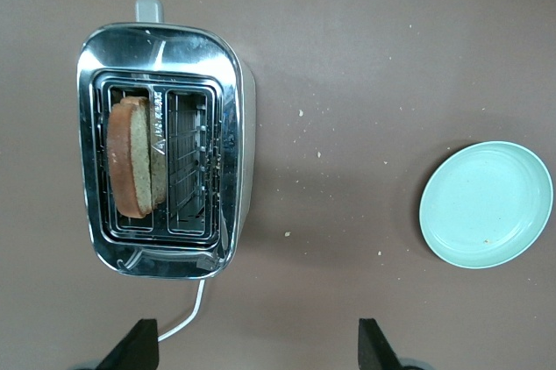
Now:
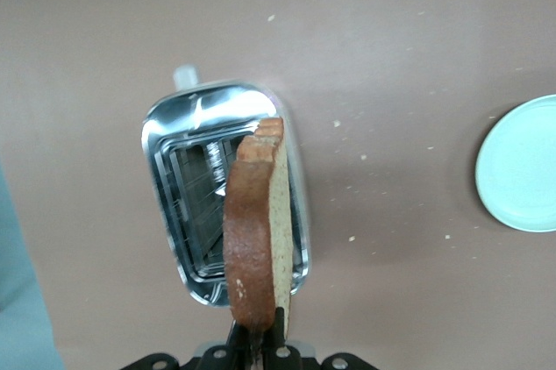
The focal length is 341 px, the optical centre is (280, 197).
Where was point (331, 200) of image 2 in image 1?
[277, 190]
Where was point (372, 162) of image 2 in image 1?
[326, 162]
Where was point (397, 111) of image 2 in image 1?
[363, 117]
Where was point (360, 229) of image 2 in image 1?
[298, 226]
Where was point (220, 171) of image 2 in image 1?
[161, 125]
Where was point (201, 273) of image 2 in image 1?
[113, 233]
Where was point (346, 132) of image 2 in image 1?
[308, 125]
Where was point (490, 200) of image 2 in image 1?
[427, 226]
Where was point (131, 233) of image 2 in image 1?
[49, 173]
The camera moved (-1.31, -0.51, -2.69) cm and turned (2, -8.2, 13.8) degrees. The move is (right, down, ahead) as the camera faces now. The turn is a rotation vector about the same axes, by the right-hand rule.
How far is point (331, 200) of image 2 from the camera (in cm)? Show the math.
In image 1: (277, 190)
Lens distortion: small
Without the rotation = (277, 190) rotated by (-2, 8.2, -13.8) degrees = (325, 197)
Parallax in x = 325 − 331 = -6 px, too small to triangulate
Estimated depth ≈ 53.9 cm
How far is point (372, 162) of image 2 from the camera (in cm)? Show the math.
In image 1: (326, 162)
Lens distortion: small
Without the rotation = (326, 162) rotated by (-2, 8.2, -13.8) degrees = (368, 157)
Parallax in y = 157 − 162 = -5 px, too small to triangulate
Estimated depth ≈ 52.0 cm
